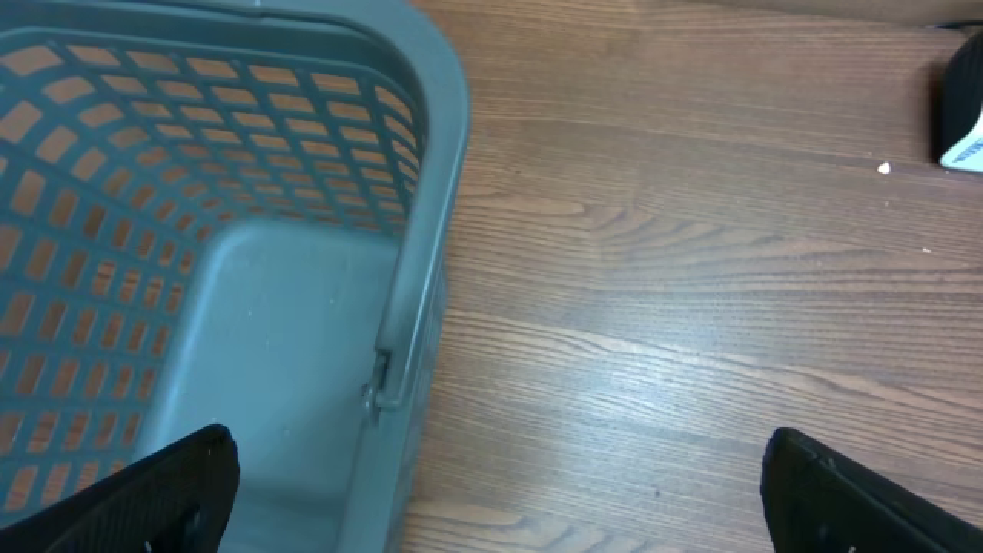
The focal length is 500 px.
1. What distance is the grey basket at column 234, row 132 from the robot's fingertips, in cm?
Approx. 30.7 centimeters.
